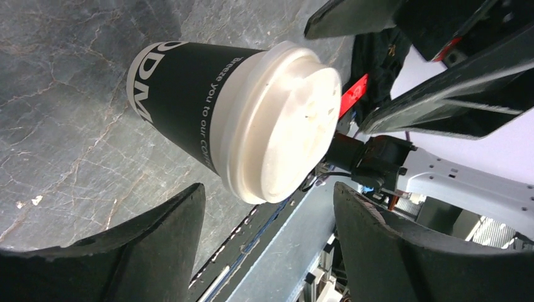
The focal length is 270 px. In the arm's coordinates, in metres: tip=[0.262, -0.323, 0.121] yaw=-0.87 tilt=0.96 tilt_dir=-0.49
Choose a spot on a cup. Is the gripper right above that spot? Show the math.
Cup: pixel (240, 103)
Where the gripper would land: (149, 128)
Offset right in the image: about -0.018 m (measured in the arm's xy plane; from this camera angle, the point appears right of the landing spot)
Offset up in the image: about 0.055 m
Image right, in the arm's axes = (cos(yaw), sin(yaw)) = (cos(-0.87), sin(-0.87)) = (0.645, -0.764)
Image up, in the arm's axes = (-sin(yaw), cos(yaw)) = (0.764, 0.645)
Move = offset right * image right + offset up * image up = -0.018 * (0.645, -0.764) + 0.055 * (0.764, 0.645) = (0.030, 0.049) m
Goal = tip + move = (0.262, -0.323) + (0.030, 0.049) = (0.292, -0.274) m
Distance to move = sqrt(0.030^2 + 0.049^2) = 0.057 m
Lined up (within 0.02 m)? 0.057 >= 0.02, so no
